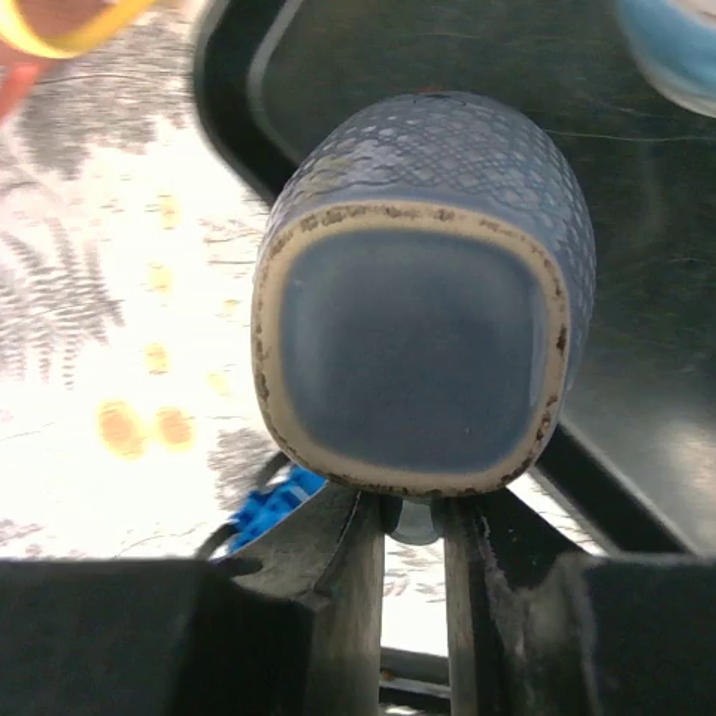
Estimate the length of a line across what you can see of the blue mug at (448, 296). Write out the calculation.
True span ≈ 4.6 cm
Edges: (257, 264), (588, 320)
Span in the image = sqrt((588 - 257)^2 + (320 - 264)^2) = 336 px
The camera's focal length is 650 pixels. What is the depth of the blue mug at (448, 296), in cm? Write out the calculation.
Distance = focal length * true span / span in the image = 650 * 4.6 / 336 = 8.9 cm
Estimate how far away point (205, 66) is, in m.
0.261
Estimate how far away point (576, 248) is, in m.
0.093
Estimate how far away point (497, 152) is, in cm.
9.3
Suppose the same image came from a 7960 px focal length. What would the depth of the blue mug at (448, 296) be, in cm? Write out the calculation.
Distance = focal length * true span / span in the image = 7960 * 4.6 / 336 = 109.0 cm
